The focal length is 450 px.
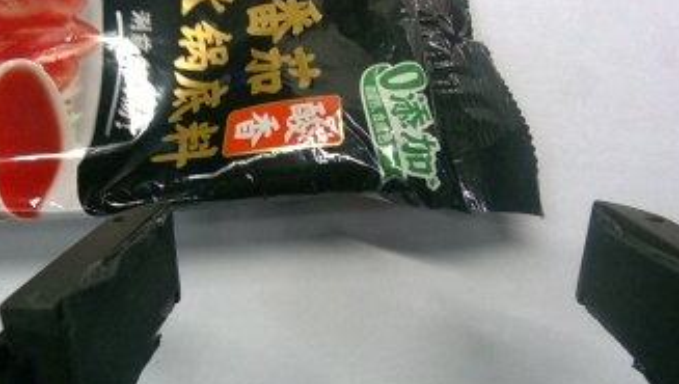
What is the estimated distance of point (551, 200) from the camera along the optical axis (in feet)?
0.505

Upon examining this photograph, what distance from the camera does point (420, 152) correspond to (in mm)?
134

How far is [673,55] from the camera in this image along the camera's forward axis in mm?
184

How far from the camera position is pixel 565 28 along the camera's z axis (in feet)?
0.626

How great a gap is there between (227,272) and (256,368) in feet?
0.099

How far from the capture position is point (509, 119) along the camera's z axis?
0.149 metres

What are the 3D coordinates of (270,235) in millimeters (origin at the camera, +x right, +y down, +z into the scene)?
(-22, 14, 147)

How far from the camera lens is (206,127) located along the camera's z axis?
132 millimetres

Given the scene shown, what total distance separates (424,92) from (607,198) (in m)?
0.075

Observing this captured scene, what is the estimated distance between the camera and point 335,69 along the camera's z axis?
14.0cm

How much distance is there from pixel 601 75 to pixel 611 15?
1.44 inches

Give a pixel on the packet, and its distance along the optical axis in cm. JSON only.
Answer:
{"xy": [295, 81], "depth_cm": 13.8}

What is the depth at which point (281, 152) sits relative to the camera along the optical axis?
129mm

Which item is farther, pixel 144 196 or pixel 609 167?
pixel 609 167

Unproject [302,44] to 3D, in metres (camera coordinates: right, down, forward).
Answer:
(-0.012, -0.046, 0.142)

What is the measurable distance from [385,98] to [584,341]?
93 millimetres
